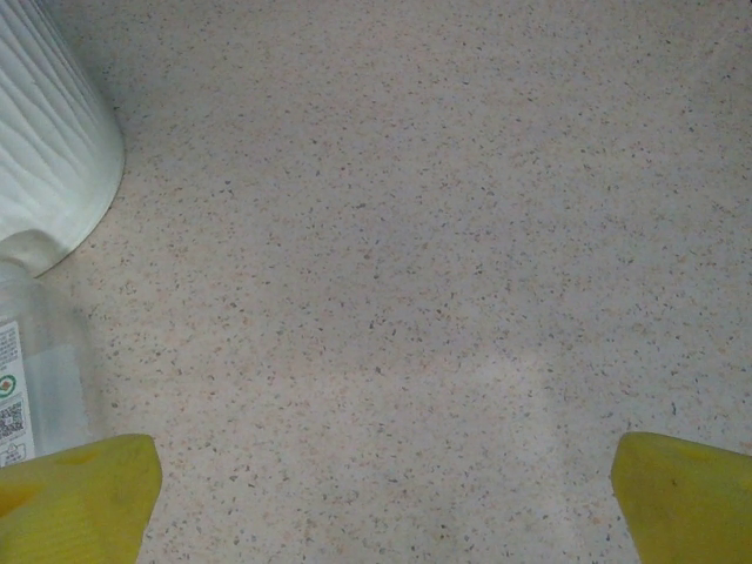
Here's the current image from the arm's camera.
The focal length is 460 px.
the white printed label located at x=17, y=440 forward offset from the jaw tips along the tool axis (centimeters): 11
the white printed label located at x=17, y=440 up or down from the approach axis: down
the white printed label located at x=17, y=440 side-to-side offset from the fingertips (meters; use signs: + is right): -0.19
